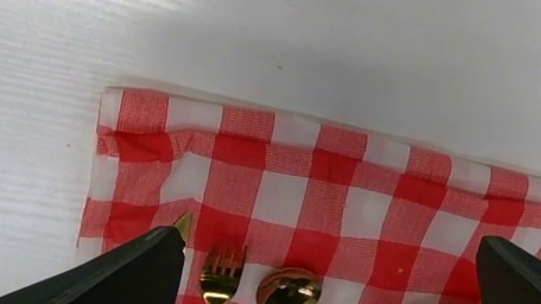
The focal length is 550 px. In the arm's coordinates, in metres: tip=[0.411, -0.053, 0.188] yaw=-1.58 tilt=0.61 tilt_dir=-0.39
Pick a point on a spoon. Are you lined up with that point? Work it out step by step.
Spoon: at (287, 294)
Spot straight below the gripper: (264, 116)
Gap right in the image ≈ 0.008 m
Gap up in the image ≈ -0.106 m
Image right, in the arm's axes = (cos(yaw), sin(yaw)) = (cos(-1.58), sin(-1.58)) = (-0.009, -1.000)
Image up, in the arm's axes = (-sin(yaw), cos(yaw)) = (1.000, -0.009)
Move = gap right × image right + gap up × image up = 0.008 × (-0.009, -1.000) + (-0.106) × (1.000, -0.009) = (-0.106, -0.007) m
Goal = tip + move = (0.411, -0.053) + (-0.106, -0.007) = (0.305, -0.060) m
Distance to move = √((-0.106)² + (-0.007)²) = 0.106 m
Lined up (within 0.02 m)? 0.106 ≥ 0.02, so no
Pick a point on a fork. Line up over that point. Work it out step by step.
Fork: at (223, 269)
Spot straight below the gripper: (264, 116)
Gap right in the image ≈ -0.028 m
Gap up in the image ≈ -0.091 m
Image right, in the arm's axes = (cos(yaw), sin(yaw)) = (cos(-1.58), sin(-1.58)) = (-0.009, -1.000)
Image up, in the arm's axes = (-sin(yaw), cos(yaw)) = (1.000, -0.009)
Move = gap right × image right + gap up × image up = -0.028 × (-0.009, -1.000) + (-0.091) × (1.000, -0.009) = (-0.091, 0.029) m
Goal = tip + move = (0.411, -0.053) + (-0.091, 0.029) = (0.320, -0.024) m
Distance to move = √((-0.091)² + 0.029²) = 0.096 m
Lined up already (within 0.02 m)? 0.096 ≥ 0.02, so no
